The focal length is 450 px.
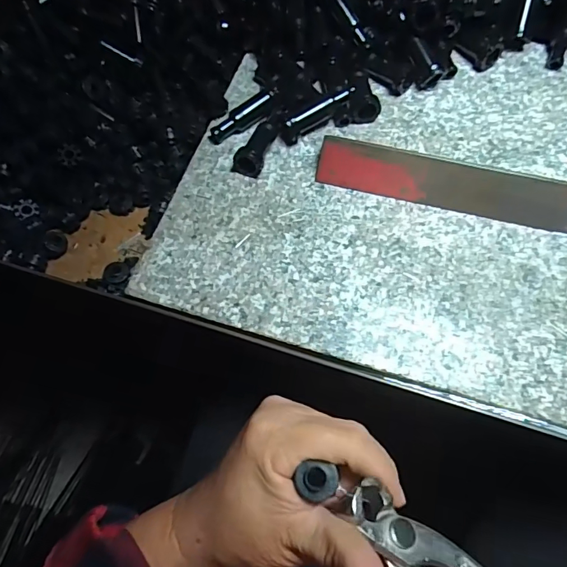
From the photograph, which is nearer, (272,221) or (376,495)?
(376,495)

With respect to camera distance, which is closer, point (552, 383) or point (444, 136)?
point (552, 383)

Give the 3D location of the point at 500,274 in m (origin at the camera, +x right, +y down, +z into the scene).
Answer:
(0.157, -0.007, 0.326)

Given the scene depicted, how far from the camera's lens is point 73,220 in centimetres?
37.4

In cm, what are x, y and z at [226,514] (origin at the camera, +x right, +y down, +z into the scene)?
(-2.6, 10.3, 20.0)

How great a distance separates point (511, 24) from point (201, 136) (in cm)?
30.2

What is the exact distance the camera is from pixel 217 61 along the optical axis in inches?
16.58

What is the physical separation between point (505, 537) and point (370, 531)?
0.339m

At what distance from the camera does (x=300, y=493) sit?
0.636 feet

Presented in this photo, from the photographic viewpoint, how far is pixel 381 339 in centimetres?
30.7

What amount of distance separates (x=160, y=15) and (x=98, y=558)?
1.400 ft

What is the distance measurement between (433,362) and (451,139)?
197 mm

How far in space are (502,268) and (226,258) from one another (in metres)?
0.202

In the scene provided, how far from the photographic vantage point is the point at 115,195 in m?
0.381

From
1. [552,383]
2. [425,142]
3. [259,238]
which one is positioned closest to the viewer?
[552,383]

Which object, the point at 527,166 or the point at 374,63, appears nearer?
the point at 527,166

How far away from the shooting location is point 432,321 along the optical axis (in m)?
0.311

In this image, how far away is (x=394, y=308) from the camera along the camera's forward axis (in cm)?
31.6

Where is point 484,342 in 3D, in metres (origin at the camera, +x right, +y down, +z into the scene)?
(0.136, 0.040, 0.304)

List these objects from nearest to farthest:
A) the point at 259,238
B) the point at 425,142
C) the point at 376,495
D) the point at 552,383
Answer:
the point at 376,495, the point at 552,383, the point at 259,238, the point at 425,142

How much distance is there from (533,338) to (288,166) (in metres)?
0.224

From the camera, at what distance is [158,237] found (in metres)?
0.347

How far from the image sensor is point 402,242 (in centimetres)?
33.9
